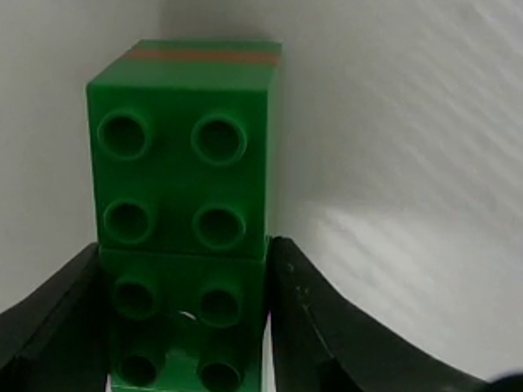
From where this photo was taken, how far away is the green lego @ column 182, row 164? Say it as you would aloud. Five inches.
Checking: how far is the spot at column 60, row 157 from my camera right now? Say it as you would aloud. Seven inches.
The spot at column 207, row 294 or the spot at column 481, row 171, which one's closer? The spot at column 207, row 294.
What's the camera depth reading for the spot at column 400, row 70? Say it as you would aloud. Six inches.
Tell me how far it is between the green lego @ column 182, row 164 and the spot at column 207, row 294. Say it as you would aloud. One inch.
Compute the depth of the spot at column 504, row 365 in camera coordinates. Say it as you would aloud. Seven inches.
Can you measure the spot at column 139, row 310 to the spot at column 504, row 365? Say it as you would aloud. Four inches.
